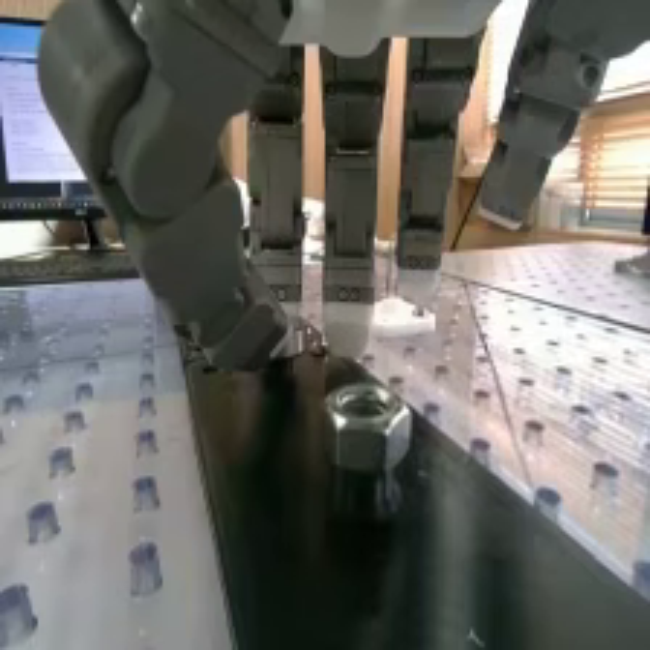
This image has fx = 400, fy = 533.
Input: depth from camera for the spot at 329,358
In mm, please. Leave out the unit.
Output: 151
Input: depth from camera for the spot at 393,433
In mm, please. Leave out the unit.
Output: 84
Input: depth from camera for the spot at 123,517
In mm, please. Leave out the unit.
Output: 101
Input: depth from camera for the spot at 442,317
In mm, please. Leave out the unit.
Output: 252
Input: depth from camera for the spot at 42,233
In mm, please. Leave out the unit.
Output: 1207
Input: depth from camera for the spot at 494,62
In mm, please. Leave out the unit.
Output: 3127
